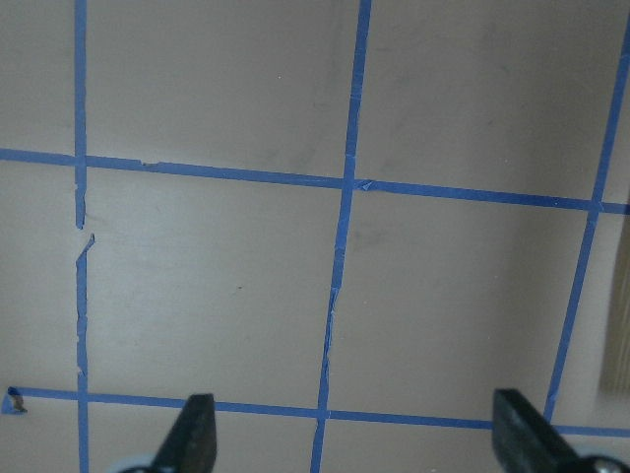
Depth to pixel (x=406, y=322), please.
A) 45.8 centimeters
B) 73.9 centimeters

A

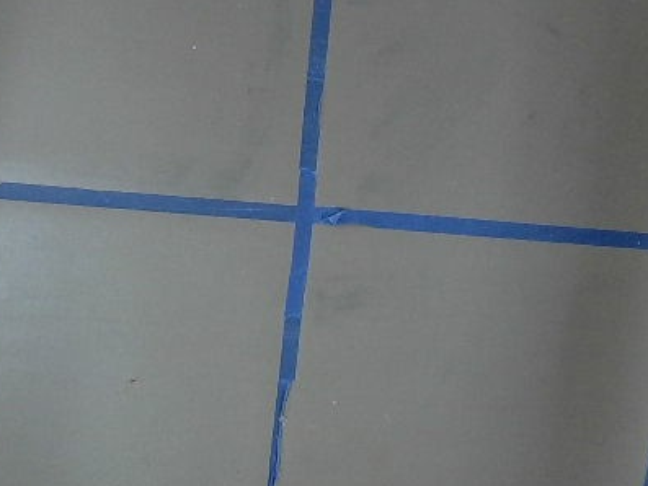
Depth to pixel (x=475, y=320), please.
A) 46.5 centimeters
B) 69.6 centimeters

A

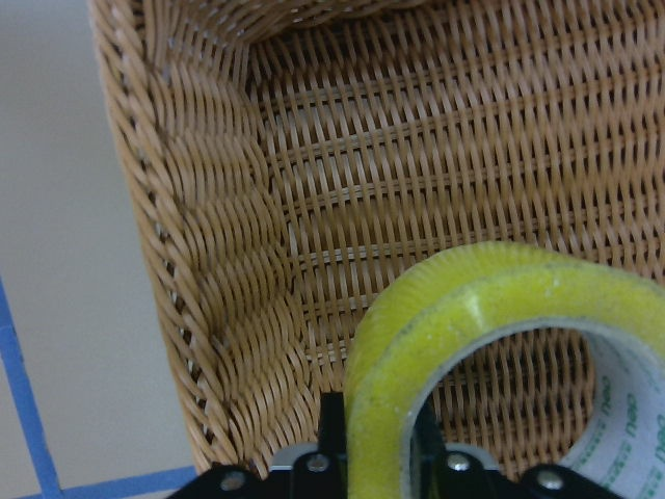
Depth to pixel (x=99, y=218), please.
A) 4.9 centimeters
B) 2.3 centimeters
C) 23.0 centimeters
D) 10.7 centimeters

C

